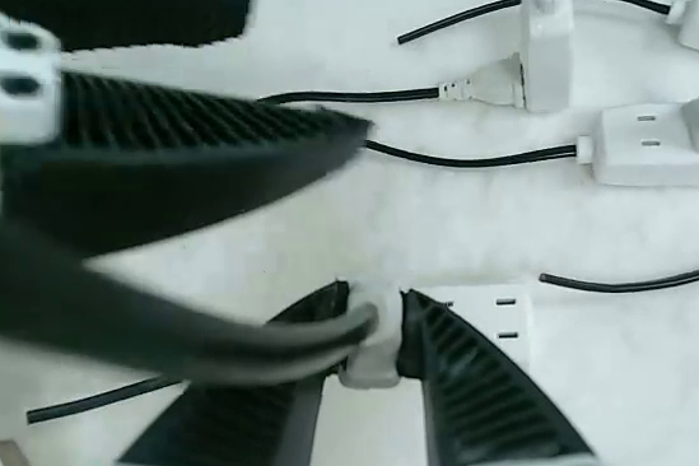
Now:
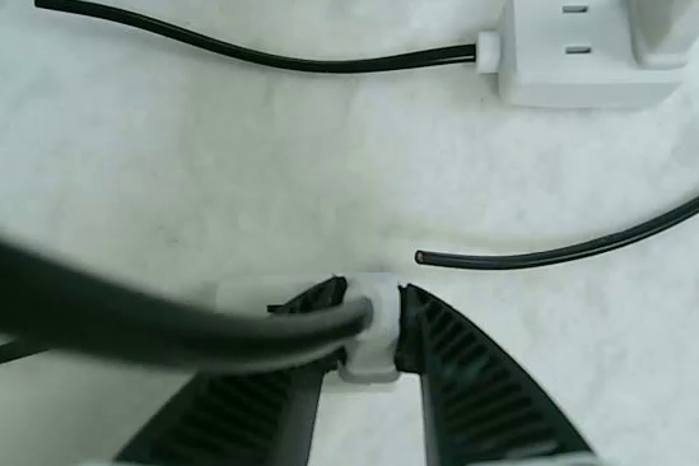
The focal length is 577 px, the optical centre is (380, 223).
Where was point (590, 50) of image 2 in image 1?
[659, 143]
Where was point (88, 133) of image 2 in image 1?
[309, 206]
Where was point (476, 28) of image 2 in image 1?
[575, 135]
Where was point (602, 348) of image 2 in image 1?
[693, 357]
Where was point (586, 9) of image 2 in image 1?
[654, 118]
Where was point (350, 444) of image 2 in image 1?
hidden
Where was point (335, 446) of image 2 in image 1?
hidden
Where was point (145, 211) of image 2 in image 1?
[344, 255]
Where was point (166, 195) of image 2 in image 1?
[358, 245]
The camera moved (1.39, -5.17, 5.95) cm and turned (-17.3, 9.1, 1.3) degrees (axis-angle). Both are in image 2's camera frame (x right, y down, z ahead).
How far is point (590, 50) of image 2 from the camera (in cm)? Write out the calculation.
Same point in image 1: (659, 143)
Lens distortion: small
Corrected for the turn = (659, 143) rotated by (17.3, -9.1, -1.3) degrees = (569, -43)
Disparity in y = -43 − 50 = -93 px
Pixels from centre = -43 − 223 = -266 px
Depth = (focal length × move down − pixels from centre × move ahead) ÷ disparity = (577 × (-5.17) − (-266) × 5.95) ÷ (-93) = (-2983.09 − (-1582.7)) ÷ (-93) = -1400.39 ÷ (-93) = 15.1 cm
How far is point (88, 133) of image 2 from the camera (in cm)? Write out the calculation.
Same point in image 1: (309, 206)
Lens distortion: small
Corrected for the turn = (309, 206) rotated by (17.3, -9.1, -1.3) degrees = (203, 23)
Disparity in x = 203 − 88 = 115 px
Pixels from centre = 203 − 380 = -177 px
Depth = (focal length × move right − pixels from centre × move ahead) ÷ disparity = (577 × 1.39 − (-177) × 5.95) ÷ 115 = (802.03 − (-1053.15)) ÷ 115 = 1855.18 ÷ 115 = 16.1 cm
